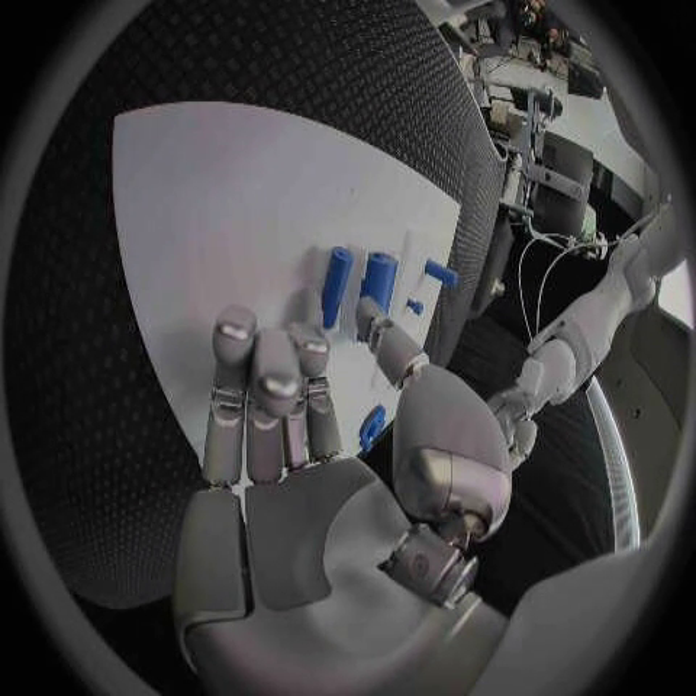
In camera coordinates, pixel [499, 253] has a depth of one hundred three centimetres.
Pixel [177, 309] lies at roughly eight centimetres from the camera.
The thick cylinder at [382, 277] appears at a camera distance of fourteen centimetres.
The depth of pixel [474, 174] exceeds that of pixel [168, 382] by sixteen centimetres.
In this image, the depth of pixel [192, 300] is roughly eight centimetres.
